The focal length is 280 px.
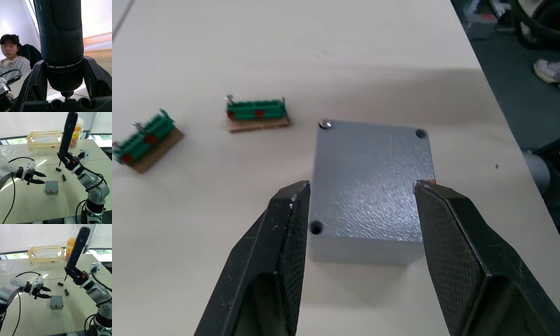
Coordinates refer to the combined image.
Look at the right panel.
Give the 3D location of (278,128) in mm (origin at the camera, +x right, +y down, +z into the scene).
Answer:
(-50, -34, 239)

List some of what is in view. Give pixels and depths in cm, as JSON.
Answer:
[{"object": "lid", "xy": [370, 178], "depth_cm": 16.0}]

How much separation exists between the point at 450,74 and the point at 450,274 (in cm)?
27.9

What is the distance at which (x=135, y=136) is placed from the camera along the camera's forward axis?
0.202 metres

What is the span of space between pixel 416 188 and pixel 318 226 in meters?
0.059

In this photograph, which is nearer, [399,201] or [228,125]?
[399,201]

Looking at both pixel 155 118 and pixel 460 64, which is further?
pixel 460 64

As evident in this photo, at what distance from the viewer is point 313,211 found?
14.2 cm

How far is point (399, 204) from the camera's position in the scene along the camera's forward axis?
153 mm

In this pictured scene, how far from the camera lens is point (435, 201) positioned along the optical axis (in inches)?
3.18

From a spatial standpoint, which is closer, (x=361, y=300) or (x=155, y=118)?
(x=361, y=300)

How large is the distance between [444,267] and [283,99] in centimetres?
19.4

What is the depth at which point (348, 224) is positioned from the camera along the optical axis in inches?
5.64

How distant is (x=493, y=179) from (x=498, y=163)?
0.020 metres

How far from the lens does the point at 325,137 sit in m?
0.167

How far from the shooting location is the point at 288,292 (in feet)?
0.211

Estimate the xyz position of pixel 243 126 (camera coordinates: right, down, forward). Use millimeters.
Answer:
(-78, -34, 231)

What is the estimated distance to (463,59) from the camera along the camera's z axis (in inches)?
12.40
